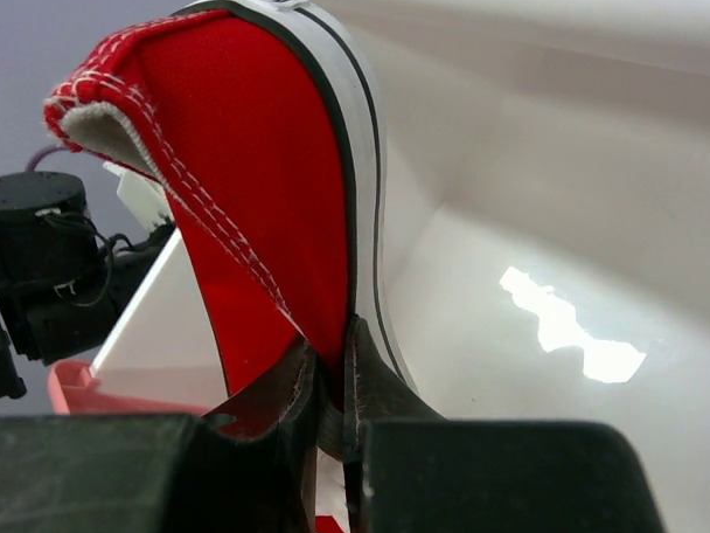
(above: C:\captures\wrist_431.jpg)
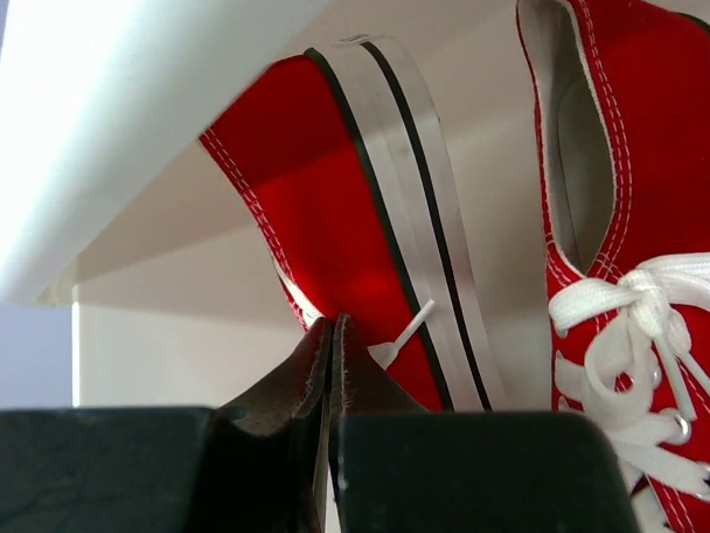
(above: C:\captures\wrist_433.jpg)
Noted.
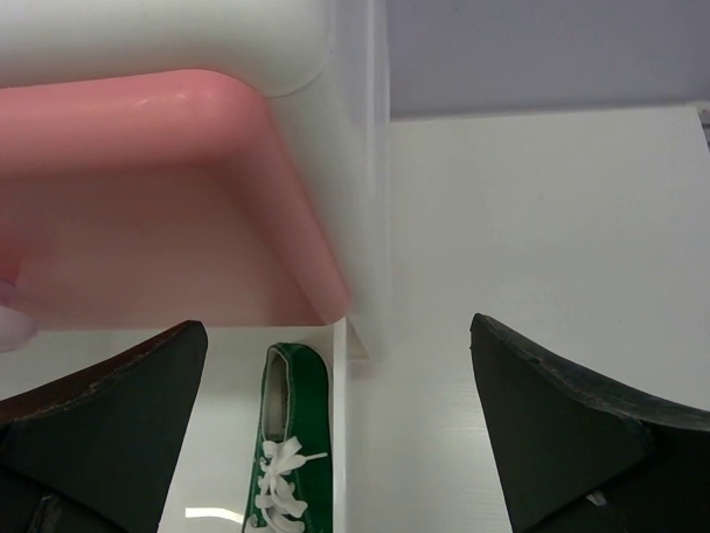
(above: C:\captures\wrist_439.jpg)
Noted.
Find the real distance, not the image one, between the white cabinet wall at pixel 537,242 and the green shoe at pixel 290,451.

0.381 meters

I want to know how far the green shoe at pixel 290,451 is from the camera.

0.362 meters

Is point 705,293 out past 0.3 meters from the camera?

yes

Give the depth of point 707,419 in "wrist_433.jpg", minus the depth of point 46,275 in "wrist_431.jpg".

-0.139 meters

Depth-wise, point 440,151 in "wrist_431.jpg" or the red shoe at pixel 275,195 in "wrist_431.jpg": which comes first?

the red shoe at pixel 275,195 in "wrist_431.jpg"

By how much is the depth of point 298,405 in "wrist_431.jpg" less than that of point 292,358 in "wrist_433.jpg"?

0.027 meters

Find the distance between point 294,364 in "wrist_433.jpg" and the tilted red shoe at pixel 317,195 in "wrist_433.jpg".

0.059 meters

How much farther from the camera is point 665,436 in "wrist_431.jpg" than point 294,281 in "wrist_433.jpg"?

0.071 meters

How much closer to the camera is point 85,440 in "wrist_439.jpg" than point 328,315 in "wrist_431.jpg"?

0.036 meters

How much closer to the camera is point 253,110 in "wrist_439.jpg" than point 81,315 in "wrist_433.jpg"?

0.069 meters

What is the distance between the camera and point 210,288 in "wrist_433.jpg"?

0.216 meters

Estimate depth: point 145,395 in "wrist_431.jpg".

0.243 meters

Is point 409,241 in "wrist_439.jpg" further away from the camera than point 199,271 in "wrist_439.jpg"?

yes

